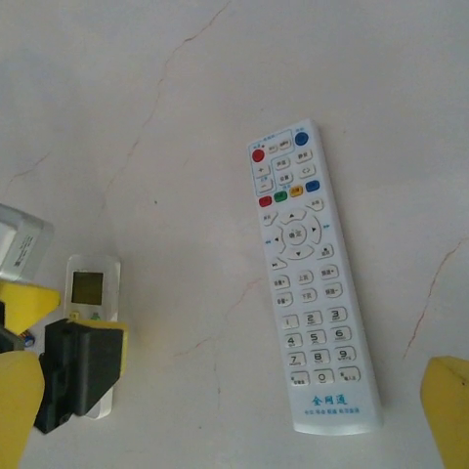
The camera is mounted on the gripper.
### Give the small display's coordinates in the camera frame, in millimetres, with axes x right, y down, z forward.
(-118, 41, 323)

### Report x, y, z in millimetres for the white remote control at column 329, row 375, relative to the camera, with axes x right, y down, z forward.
(55, 76, 205)

